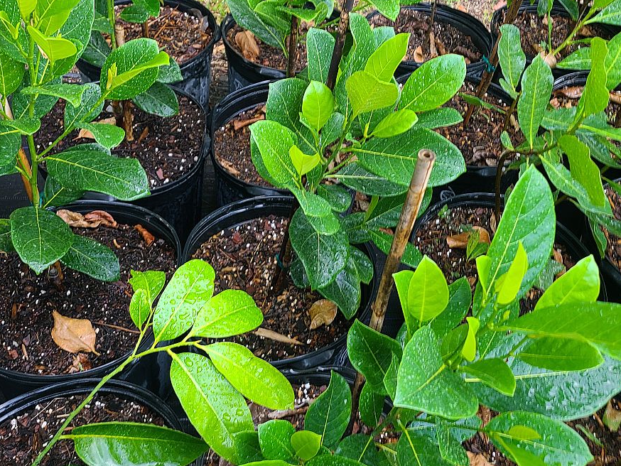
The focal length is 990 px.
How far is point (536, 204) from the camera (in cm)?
95.7
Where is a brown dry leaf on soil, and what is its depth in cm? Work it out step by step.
Position in the image: (87, 219)
Endpoints: (57, 215), (116, 221)
Span in pixels = sqrt((116 - 57)^2 + (221 - 215)^2) = 59 px
Physical span ≈ 9.1 cm
Distance = focal length * physical span / span in pixels = 990 * 9.1 / 59 = 152.7 cm
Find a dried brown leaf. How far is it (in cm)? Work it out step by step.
Position in the image: (74, 334)
Endpoints: (52, 316), (98, 353)
Span in pixels = sqrt((98 - 52)^2 + (353 - 316)^2) = 59 px
Physical span ≈ 8.2 cm
Distance = focal length * physical span / span in pixels = 990 * 8.2 / 59 = 137.6 cm
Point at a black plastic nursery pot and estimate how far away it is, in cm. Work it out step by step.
Position in the image: (283, 209)
Endpoints: (226, 207), (347, 359)
Span in pixels = sqrt((347 - 226)^2 + (359 - 207)^2) = 194 px
Physical span ≈ 29.7 cm
Distance = focal length * physical span / span in pixels = 990 * 29.7 / 194 = 151.6 cm
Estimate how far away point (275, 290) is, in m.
1.43
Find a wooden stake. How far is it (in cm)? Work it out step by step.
Position in the image: (397, 255)
Endpoints: (348, 430), (427, 150)
Span in pixels = sqrt((427 - 348)^2 + (430 - 150)^2) = 291 px
Physical span ≈ 28.8 cm
Distance = focal length * physical span / span in pixels = 990 * 28.8 / 291 = 98.0 cm
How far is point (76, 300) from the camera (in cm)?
141.4
